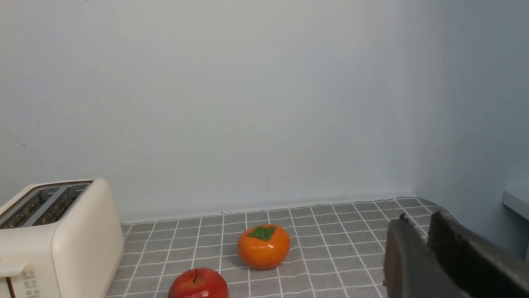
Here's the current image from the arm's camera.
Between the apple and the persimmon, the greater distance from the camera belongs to the persimmon.
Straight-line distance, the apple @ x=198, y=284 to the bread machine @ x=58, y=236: 0.177 m.
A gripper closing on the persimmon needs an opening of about 0.085 m.
